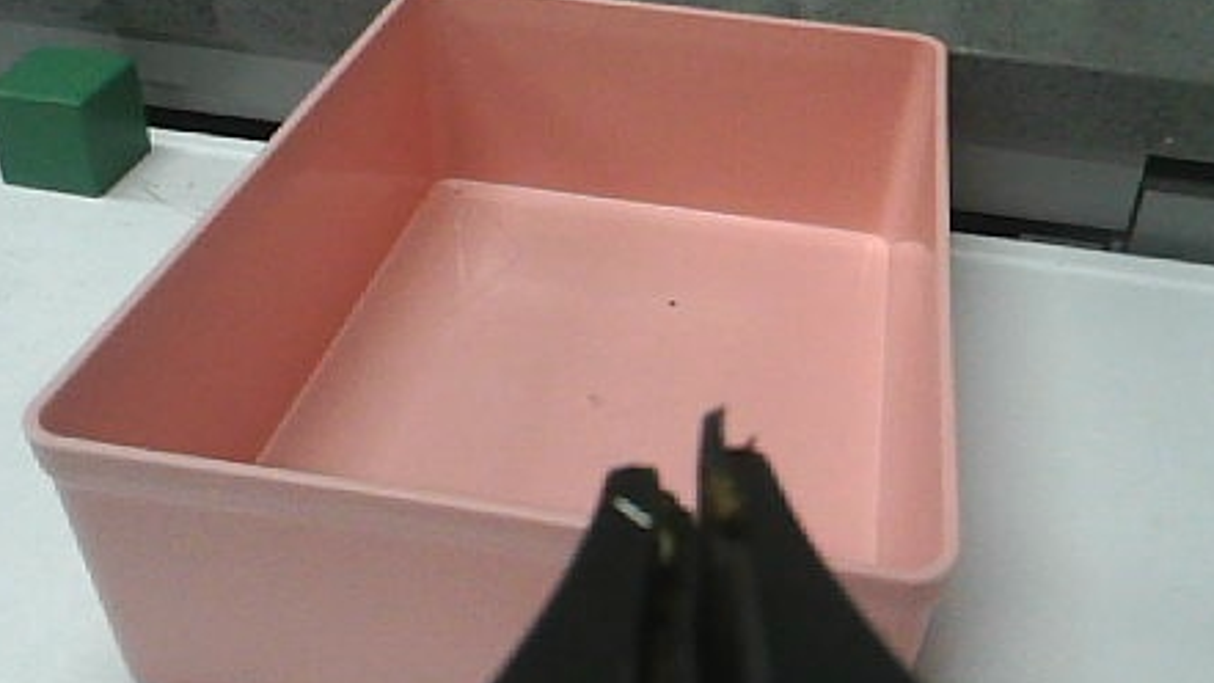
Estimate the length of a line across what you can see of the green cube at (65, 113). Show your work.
Actual size ≈ 7.1 cm
Edges: (53, 48), (80, 195)
Size in the image = sqrt((80 - 53)^2 + (195 - 48)^2) = 149 px
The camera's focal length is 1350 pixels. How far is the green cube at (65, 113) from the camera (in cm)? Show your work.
Distance = focal length * actual size / size in the image = 1350 * 7.1 / 149 = 64.3 cm
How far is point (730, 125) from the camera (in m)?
0.611
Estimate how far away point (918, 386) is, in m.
0.427
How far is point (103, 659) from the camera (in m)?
0.412
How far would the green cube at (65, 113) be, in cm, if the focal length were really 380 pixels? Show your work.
Distance = focal length * actual size / size in the image = 380 * 7.1 / 149 = 18.1 cm
